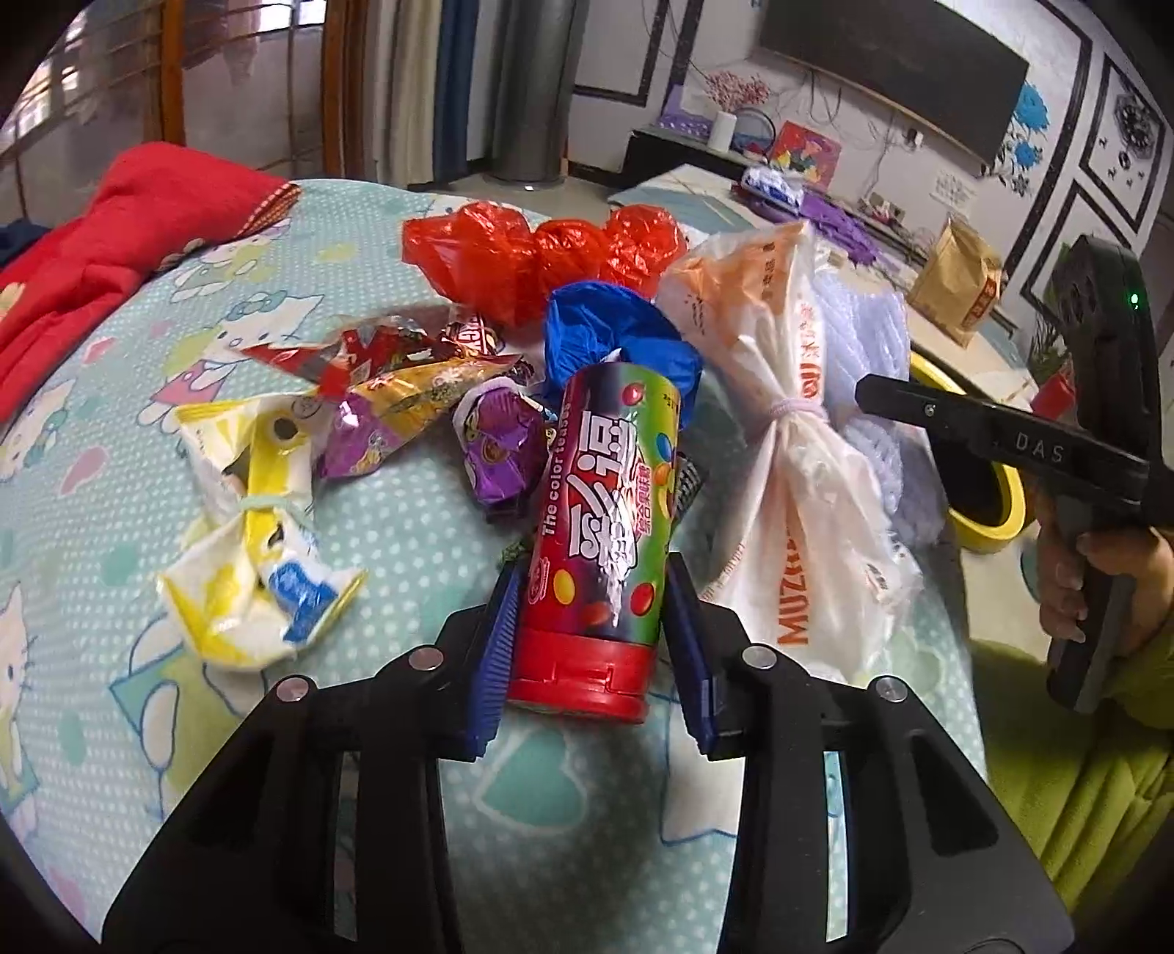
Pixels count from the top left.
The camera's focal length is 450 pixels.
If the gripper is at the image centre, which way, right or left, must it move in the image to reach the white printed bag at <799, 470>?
right

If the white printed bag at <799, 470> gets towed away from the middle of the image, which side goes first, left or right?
right

